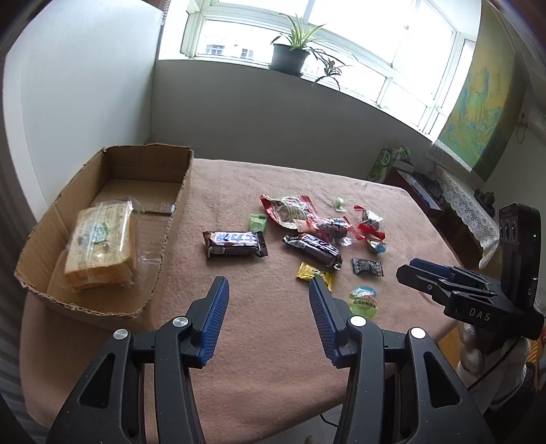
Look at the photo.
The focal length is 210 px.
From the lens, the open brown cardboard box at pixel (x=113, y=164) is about 0.271 m away.
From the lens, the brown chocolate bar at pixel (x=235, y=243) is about 0.242 m away.
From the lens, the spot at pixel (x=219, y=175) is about 0.363 m away.
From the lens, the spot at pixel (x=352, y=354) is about 0.061 m away.
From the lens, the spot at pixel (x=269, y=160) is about 0.912 m away.
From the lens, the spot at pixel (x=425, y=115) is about 1.563 m away.
